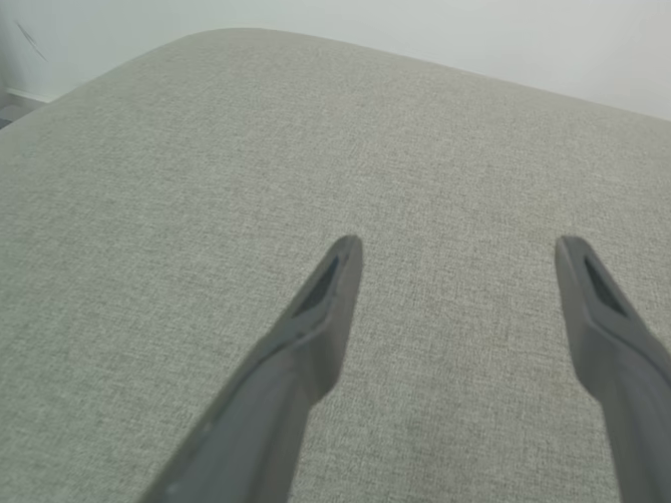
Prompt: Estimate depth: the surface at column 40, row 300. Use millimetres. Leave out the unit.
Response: 232

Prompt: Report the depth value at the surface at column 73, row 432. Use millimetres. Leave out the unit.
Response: 195

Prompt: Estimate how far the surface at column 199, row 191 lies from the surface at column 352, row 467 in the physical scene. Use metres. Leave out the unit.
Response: 0.161

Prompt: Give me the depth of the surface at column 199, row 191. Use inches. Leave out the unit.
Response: 10.8

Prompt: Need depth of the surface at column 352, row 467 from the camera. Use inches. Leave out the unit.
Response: 7.1

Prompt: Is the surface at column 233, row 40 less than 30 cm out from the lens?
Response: nope

